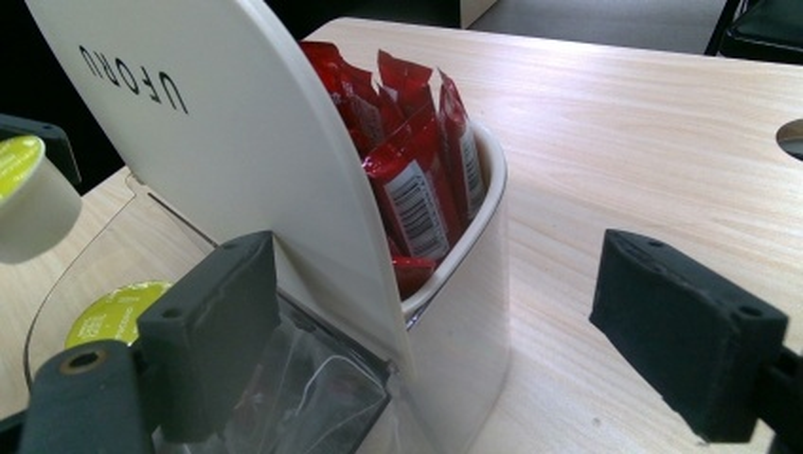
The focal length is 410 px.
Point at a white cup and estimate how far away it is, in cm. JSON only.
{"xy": [40, 199], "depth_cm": 15.6}
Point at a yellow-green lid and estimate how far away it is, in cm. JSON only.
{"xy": [21, 148], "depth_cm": 16.2}
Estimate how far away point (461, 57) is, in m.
0.433
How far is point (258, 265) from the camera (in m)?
0.076
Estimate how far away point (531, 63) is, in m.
0.395
